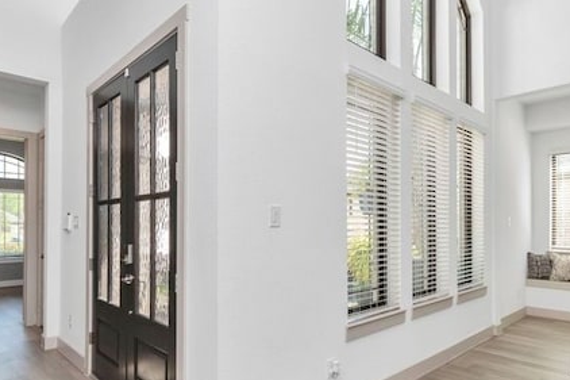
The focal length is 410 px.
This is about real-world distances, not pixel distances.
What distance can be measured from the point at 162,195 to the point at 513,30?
4.75 meters

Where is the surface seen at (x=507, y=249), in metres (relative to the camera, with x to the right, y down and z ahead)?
(2.82, 0.77, 5.27)

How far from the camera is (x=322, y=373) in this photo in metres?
2.49

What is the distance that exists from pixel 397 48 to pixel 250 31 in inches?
67.9

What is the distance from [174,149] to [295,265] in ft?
3.20

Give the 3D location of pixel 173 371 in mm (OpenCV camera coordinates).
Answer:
(-648, 1050, 2291)

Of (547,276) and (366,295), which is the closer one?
(366,295)

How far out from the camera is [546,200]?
20.3 feet

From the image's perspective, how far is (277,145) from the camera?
2316 millimetres

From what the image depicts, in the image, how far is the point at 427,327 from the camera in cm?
357

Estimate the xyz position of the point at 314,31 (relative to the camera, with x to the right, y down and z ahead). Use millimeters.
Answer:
(175, -975, 2603)

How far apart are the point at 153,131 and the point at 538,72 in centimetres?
446

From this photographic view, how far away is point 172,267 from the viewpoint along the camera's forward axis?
7.72ft

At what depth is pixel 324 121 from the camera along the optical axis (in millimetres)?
2639

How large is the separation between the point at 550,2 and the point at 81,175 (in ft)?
17.7

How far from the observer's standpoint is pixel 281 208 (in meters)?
2.31

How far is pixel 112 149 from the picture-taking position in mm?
3282

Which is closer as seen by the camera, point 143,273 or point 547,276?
point 143,273

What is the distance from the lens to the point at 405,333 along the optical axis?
3294 mm

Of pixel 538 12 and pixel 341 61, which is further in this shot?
pixel 538 12

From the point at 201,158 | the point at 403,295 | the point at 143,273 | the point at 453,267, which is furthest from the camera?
the point at 453,267

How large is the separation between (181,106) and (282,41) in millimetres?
688

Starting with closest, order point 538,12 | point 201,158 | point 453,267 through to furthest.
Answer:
point 201,158, point 453,267, point 538,12
